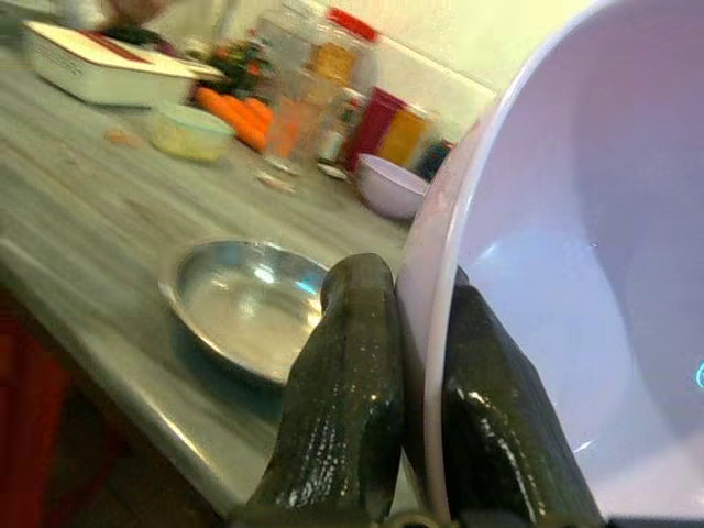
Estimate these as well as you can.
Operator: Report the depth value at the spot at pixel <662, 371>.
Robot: It's 14.1 centimeters away.
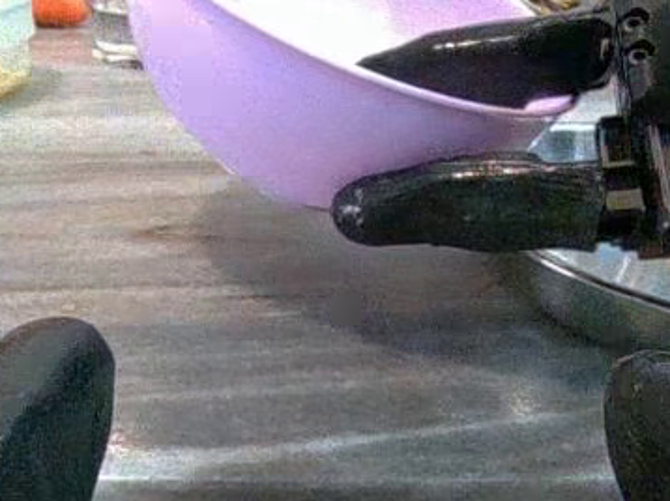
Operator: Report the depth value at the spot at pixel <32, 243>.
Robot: It's 25.2 centimeters away.
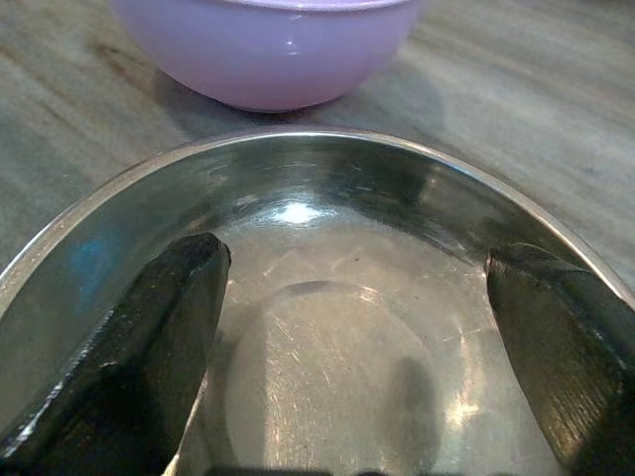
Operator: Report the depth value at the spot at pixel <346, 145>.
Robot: It's 13.3 centimeters away.
